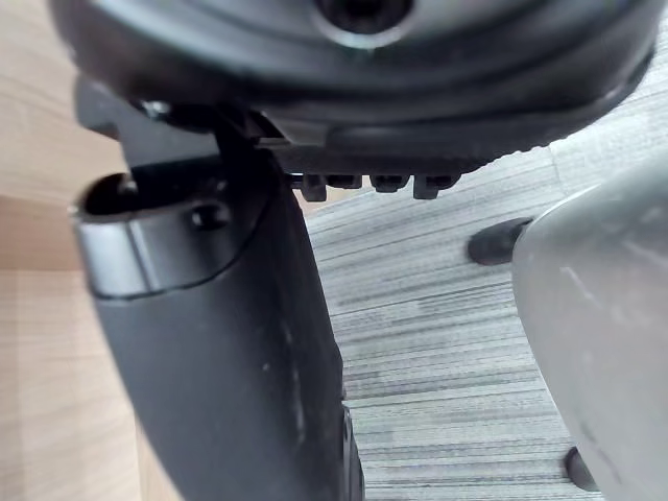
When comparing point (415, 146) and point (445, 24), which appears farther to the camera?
point (415, 146)

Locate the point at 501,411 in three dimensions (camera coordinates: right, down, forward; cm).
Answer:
(27.3, 26.5, 53.7)

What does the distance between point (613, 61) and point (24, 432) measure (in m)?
0.840

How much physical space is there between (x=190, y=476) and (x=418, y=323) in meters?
0.560

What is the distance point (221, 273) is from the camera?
0.173 feet

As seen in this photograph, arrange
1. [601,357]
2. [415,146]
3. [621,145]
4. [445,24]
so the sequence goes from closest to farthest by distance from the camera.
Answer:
[445,24], [415,146], [601,357], [621,145]

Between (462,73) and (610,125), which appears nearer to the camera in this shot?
(462,73)

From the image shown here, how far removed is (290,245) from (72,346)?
2.596 ft

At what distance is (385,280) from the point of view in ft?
2.027

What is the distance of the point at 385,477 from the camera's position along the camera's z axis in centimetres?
59.7

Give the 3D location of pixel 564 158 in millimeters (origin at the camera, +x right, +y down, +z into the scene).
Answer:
(371, -163, 524)

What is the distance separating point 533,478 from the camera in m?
0.515

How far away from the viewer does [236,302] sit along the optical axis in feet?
0.181

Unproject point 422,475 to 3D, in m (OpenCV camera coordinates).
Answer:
(0.148, 0.400, 0.575)

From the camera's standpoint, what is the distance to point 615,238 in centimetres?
14.2

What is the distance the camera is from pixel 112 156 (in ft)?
1.001

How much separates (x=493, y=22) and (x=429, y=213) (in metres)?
0.578

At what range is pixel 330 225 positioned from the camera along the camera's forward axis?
0.665 meters

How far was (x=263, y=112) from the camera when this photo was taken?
5.1 cm

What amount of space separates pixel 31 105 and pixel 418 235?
21.09 inches

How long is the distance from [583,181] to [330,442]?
61.4 cm

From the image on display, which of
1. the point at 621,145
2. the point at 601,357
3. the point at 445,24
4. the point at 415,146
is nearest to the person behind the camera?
the point at 445,24

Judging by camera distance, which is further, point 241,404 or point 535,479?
point 535,479
